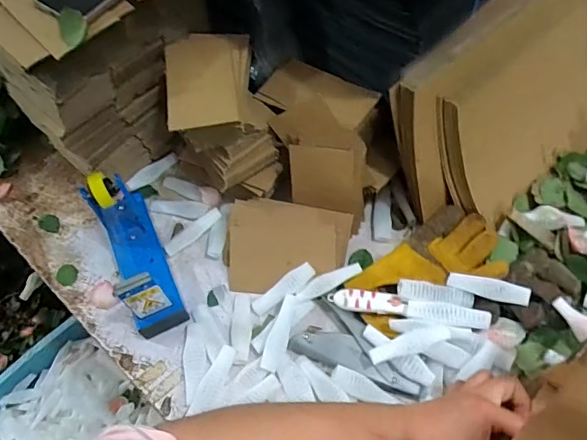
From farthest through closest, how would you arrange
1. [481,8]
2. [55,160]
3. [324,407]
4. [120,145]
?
[55,160] → [120,145] → [481,8] → [324,407]

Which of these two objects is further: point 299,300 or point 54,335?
point 54,335

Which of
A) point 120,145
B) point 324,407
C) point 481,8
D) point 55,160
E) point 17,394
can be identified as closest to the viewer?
point 324,407

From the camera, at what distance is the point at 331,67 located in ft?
2.08

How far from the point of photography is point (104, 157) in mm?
651

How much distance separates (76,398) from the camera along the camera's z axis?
1089 millimetres

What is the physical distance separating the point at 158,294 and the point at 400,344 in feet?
0.91

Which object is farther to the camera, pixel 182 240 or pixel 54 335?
pixel 54 335

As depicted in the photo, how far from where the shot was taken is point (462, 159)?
554mm

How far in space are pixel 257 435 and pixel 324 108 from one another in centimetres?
36.5

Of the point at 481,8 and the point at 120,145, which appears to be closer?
the point at 481,8

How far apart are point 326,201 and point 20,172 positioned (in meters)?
0.53

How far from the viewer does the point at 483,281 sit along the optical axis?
54.6 cm

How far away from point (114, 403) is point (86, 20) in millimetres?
912

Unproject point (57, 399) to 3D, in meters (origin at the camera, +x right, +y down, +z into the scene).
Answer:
(-0.562, 0.426, 1.086)

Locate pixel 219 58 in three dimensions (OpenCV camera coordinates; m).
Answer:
(-0.090, -0.197, 0.555)

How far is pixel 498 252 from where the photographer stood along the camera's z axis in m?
0.58

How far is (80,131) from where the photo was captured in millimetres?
591

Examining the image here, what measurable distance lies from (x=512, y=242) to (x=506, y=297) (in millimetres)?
84

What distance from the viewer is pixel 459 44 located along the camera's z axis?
20.13 inches

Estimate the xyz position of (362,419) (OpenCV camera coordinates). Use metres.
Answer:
(0.056, 0.163, 0.371)

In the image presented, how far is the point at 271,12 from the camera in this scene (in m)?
0.59

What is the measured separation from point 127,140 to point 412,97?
16.04 inches
